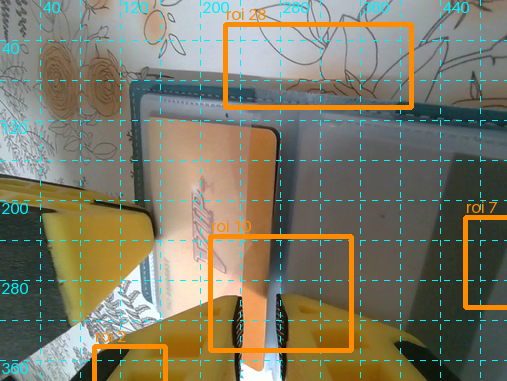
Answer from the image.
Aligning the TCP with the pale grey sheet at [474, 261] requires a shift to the right.
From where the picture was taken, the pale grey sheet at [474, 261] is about 0.065m away.
